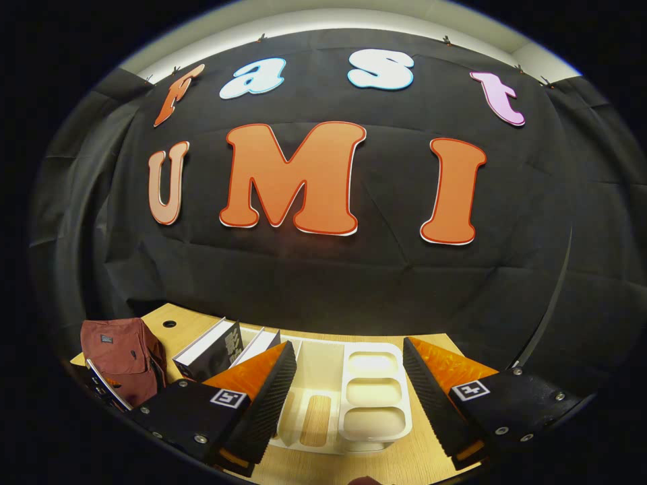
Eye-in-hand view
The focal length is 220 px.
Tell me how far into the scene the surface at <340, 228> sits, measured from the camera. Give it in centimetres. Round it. About 46 centimeters from the camera.
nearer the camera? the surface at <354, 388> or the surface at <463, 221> Going with the surface at <354, 388>.
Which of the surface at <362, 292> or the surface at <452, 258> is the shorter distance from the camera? The surface at <452, 258> is nearer the lens.
